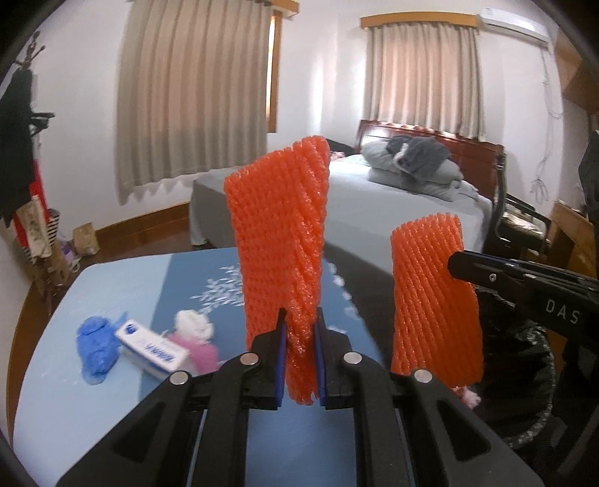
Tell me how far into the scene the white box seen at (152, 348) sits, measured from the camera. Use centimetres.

19.1 cm

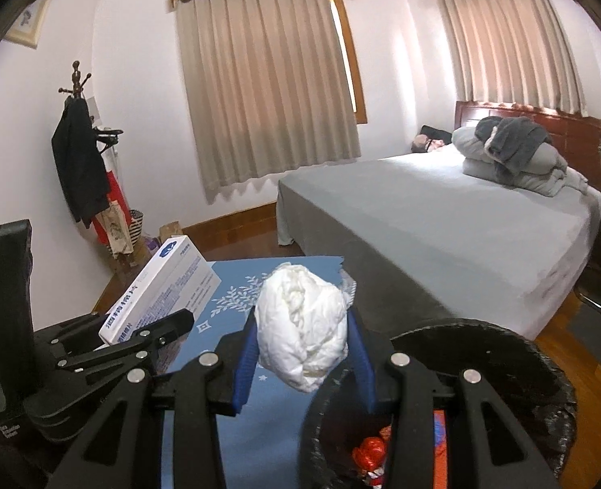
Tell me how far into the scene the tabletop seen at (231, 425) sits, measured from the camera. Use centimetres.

23.8 cm

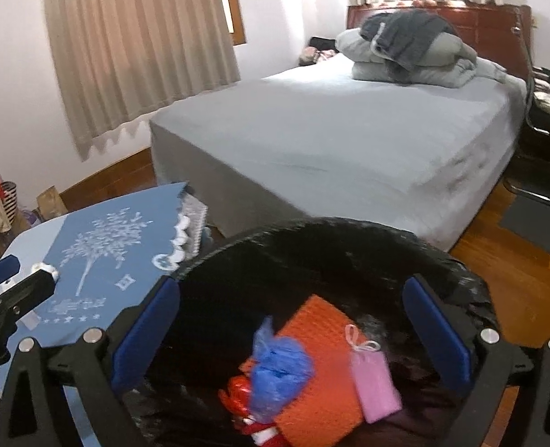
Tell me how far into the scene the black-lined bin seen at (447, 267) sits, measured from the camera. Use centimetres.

22.0 cm

